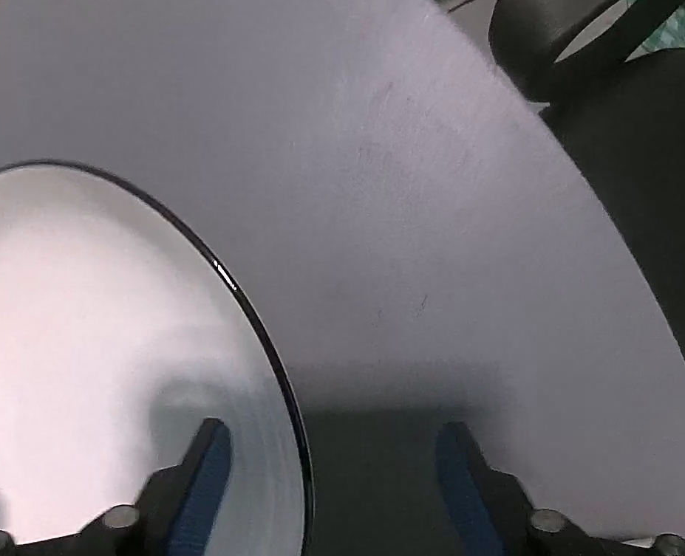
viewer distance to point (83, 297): 4.8 inches
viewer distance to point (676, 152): 12.7 inches
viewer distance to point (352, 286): 5.0 inches
